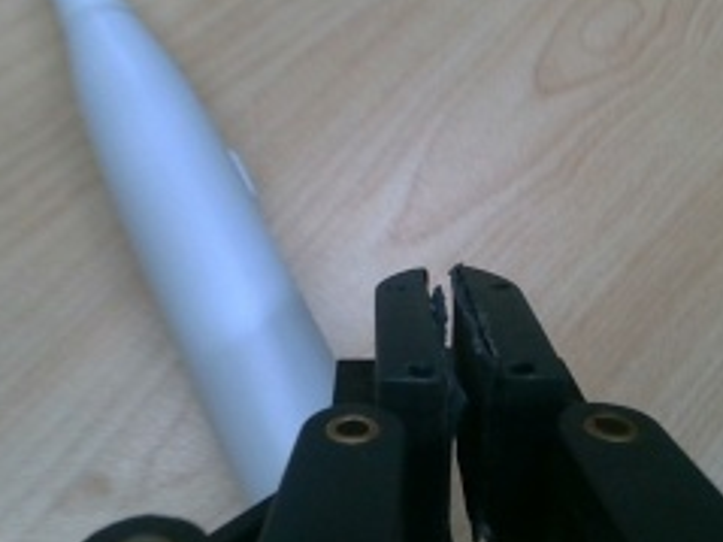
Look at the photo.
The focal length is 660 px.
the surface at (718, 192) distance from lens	0.16 meters
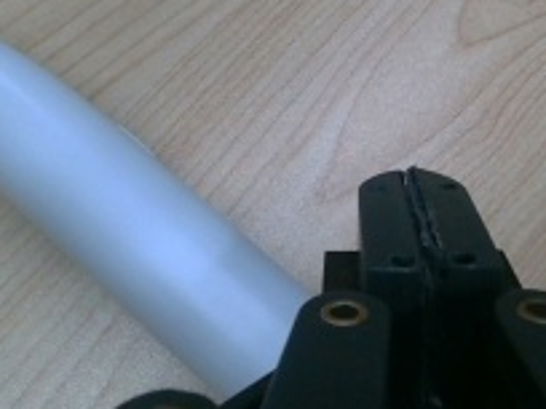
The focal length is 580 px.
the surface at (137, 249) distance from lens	0.11 meters
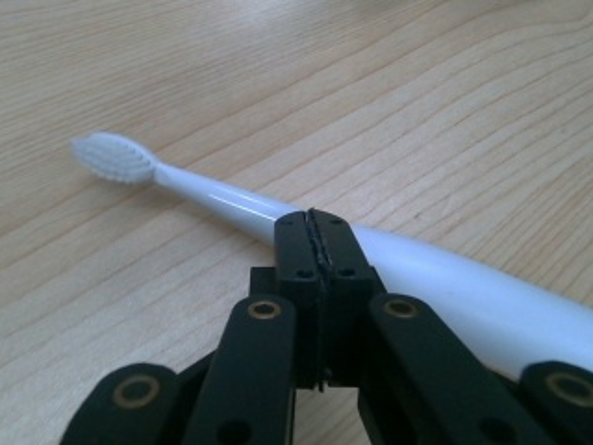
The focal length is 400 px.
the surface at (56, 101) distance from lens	0.14 meters
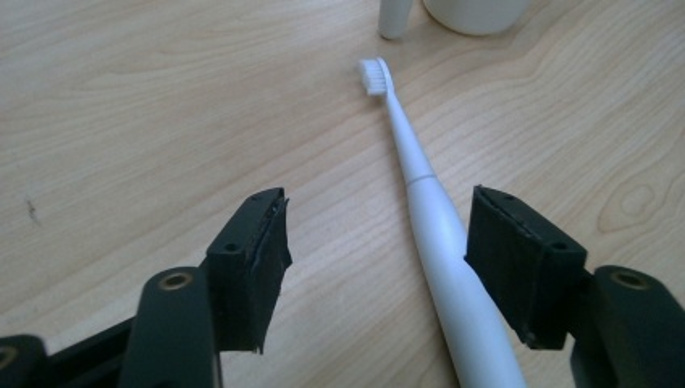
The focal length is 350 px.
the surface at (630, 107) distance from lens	0.22 meters
